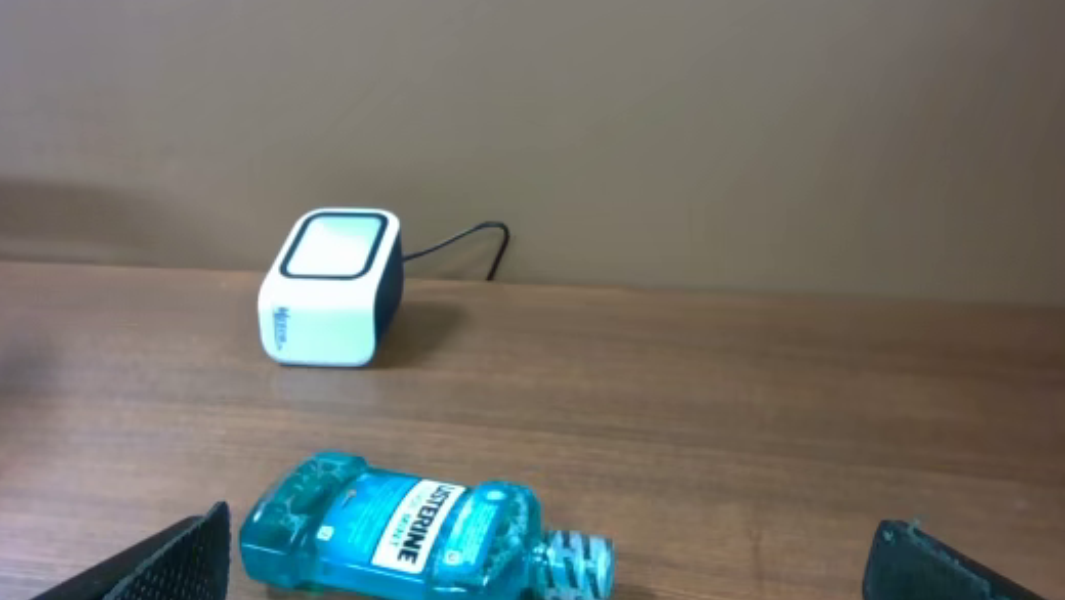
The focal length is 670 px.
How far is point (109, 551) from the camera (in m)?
0.335
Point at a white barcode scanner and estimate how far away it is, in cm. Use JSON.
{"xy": [332, 287], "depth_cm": 48.4}
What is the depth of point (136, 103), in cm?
60.8
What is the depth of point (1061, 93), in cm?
51.0
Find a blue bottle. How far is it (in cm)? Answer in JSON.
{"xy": [437, 545], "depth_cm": 28.1}
